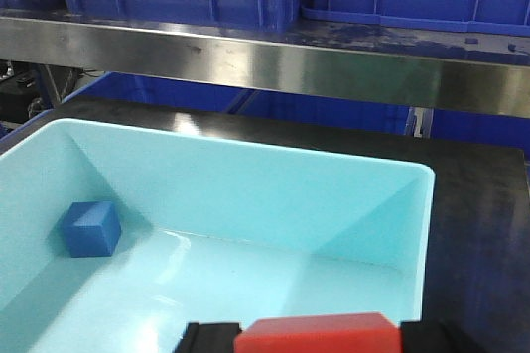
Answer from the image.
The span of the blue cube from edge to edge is 4.7 centimetres.
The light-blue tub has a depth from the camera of 43.7 centimetres.
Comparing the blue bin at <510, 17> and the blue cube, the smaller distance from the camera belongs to the blue cube.
